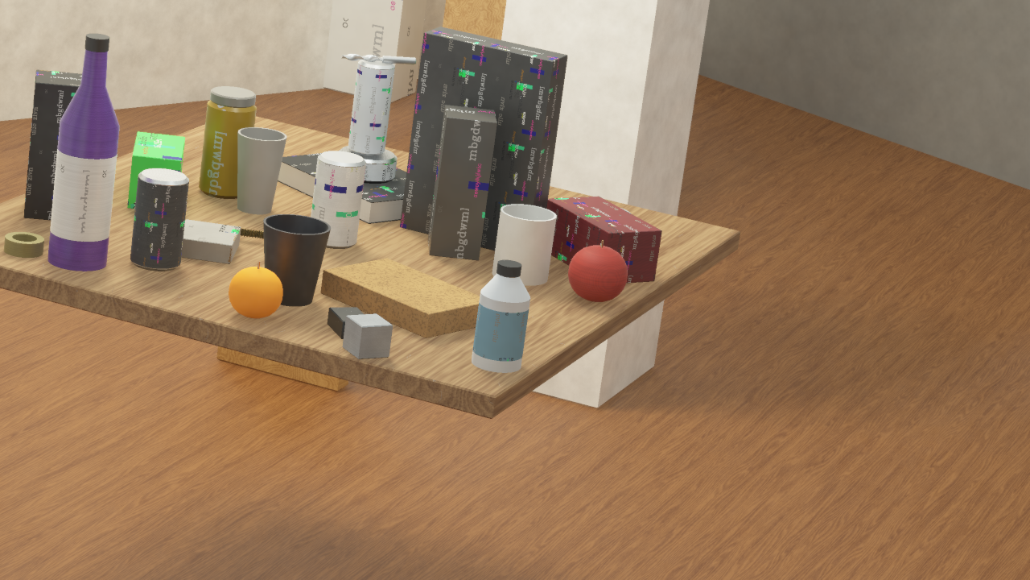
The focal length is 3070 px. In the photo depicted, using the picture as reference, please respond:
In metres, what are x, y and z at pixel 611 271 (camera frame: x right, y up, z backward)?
(0.127, 0.025, -4.075)

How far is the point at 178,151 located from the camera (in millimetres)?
4266

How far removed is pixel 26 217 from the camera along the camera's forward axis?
162.84 inches

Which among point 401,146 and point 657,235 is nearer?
point 657,235

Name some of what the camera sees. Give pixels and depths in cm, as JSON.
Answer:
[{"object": "bottle", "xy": [85, 168], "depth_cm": 390.8}]

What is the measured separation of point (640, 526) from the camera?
5003mm

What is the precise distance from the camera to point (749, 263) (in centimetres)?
653.0

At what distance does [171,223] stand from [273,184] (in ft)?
1.11

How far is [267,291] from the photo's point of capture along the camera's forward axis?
150.77 inches

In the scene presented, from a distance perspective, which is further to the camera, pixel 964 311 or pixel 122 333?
pixel 964 311

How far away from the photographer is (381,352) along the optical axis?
377.5 cm

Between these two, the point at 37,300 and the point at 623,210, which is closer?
the point at 623,210

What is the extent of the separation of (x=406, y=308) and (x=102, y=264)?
408mm

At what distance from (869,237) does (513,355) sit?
3.17 metres

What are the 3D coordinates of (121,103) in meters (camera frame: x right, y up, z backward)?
(-0.903, 0.428, -7.061)

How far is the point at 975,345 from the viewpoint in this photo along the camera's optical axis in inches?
243.38

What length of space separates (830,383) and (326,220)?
1.89 meters

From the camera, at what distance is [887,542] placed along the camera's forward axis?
199.96 inches
